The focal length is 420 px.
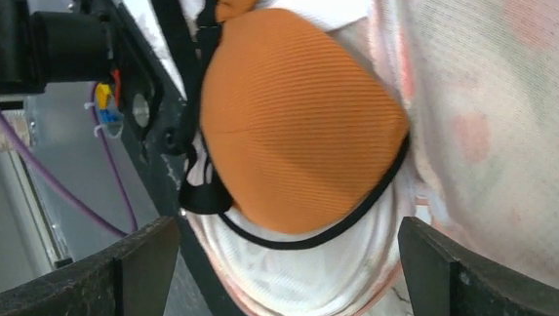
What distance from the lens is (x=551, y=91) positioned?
0.139 m

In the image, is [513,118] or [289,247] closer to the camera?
[513,118]

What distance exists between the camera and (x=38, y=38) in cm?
36.5

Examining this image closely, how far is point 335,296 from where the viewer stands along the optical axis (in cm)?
19.9

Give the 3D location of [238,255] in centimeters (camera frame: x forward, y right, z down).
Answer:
(26.0, -2.5, 6.0)

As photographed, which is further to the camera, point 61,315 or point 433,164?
point 433,164

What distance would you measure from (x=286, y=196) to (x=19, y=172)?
2.467m

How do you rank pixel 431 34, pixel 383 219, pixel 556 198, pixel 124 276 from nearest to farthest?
pixel 124 276, pixel 556 198, pixel 431 34, pixel 383 219

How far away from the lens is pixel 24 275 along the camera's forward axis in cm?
211.9

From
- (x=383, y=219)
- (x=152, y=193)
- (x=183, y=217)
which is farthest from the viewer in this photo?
(x=152, y=193)

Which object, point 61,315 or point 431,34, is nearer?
point 61,315

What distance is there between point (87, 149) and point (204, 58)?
1.204ft

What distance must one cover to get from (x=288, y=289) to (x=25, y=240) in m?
2.420

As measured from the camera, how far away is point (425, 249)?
0.382 feet

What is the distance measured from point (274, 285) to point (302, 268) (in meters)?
0.023

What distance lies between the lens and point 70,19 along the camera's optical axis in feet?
1.251

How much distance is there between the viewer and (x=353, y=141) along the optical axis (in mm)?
171

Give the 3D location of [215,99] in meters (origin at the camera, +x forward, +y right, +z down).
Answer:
(0.217, -0.032, -0.029)

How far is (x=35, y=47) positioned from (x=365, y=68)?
0.997ft

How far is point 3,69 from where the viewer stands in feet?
1.096

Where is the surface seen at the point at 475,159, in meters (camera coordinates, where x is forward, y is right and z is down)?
(0.163, 0.078, 0.001)

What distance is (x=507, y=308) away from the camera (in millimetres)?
68

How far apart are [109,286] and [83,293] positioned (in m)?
0.011
